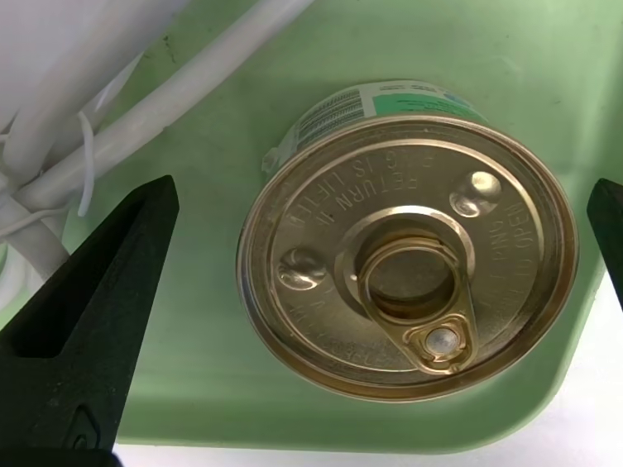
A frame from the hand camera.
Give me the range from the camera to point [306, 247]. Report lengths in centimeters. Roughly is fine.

roughly 10 cm

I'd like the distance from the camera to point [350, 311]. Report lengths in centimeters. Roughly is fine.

roughly 11 cm

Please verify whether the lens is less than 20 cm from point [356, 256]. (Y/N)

Y

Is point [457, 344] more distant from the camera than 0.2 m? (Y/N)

N

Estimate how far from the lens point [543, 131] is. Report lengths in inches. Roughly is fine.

roughly 5 in

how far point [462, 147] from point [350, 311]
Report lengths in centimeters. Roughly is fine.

roughly 4 cm

